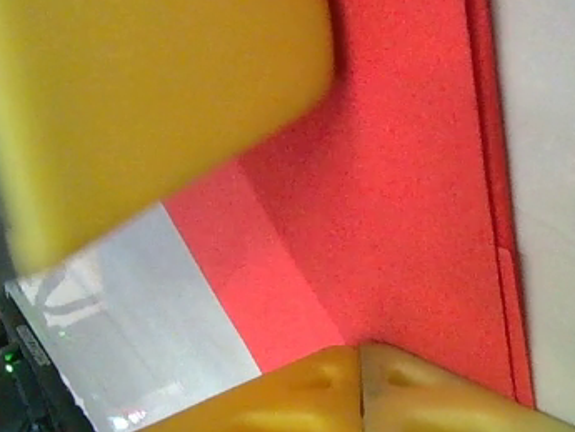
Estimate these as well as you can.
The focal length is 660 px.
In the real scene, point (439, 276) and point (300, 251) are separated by 2.9 cm, point to point.
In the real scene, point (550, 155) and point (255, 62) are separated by 3.0 cm, point to point.
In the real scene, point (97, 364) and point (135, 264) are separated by 11.0 cm, point to point.
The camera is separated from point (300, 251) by 10.1 cm.
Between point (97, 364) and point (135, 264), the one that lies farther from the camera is point (97, 364).
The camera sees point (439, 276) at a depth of 7.7 cm.
